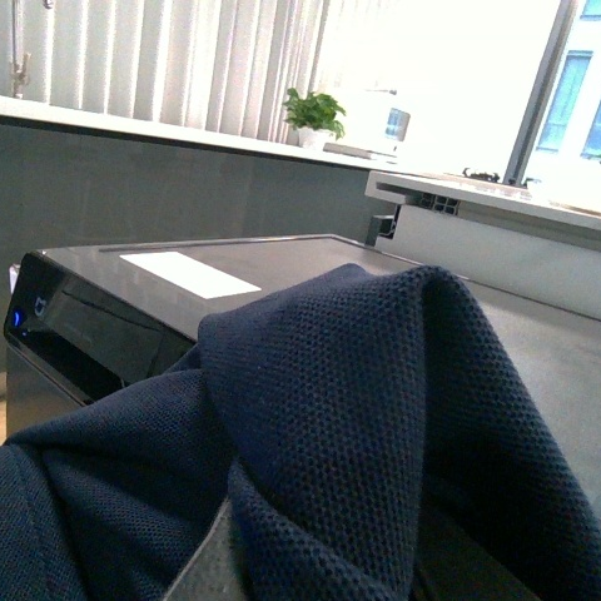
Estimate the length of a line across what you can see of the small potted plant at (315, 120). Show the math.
Actual span ≈ 27.7 cm
Endpoints: (287, 115), (343, 126)
Span in pixels = √((343 − 287)² + (126 − 115)²) = 57 px
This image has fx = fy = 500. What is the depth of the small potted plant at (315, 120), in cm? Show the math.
Depth = focal length × actual span ÷ span in pixels = 500 × 27.7 ÷ 57 = 243.0 cm
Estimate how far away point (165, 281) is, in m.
0.443
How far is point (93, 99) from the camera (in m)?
1.790
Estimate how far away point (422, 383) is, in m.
0.066
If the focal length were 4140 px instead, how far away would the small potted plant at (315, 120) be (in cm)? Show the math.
Depth = focal length × actual span ÷ span in pixels = 4140 × 27.7 ÷ 57 = 2011.9 cm
